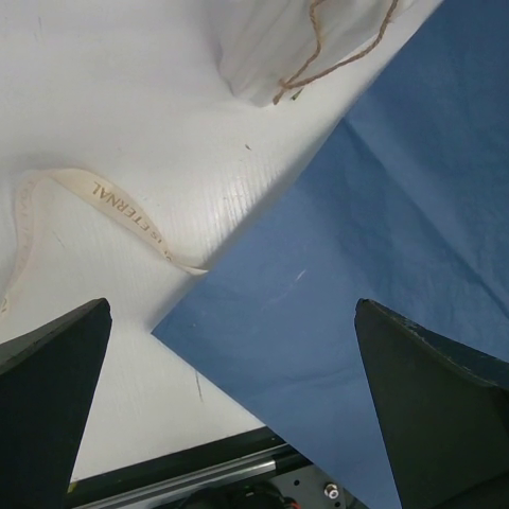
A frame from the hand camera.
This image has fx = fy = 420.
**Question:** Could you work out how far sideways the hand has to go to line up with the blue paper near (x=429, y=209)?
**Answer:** Right: 20.1 cm

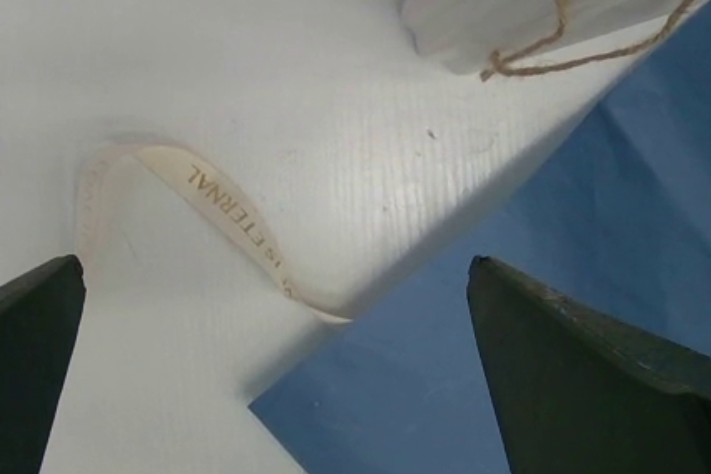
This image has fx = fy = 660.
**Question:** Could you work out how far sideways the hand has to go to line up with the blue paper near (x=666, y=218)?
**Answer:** Right: 23.1 cm

